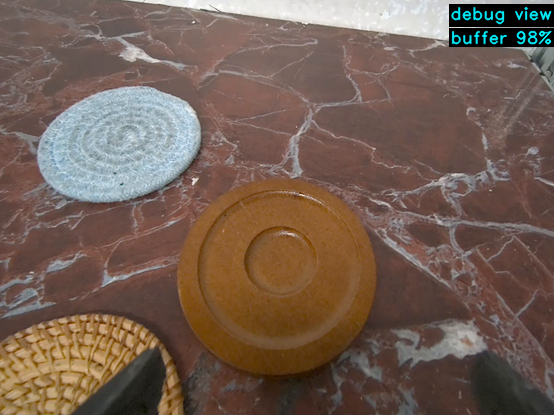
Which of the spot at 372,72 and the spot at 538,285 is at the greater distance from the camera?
The spot at 372,72.
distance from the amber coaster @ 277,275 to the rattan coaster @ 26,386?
4.6 inches.
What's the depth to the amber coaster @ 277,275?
6.9 inches.
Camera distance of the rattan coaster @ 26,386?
6.0 inches.
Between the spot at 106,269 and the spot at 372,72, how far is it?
10.9 inches.
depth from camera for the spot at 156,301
6.9 inches.
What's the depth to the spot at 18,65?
11.4 inches.
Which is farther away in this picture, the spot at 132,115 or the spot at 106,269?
The spot at 132,115.
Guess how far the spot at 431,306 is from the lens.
6.8 inches.
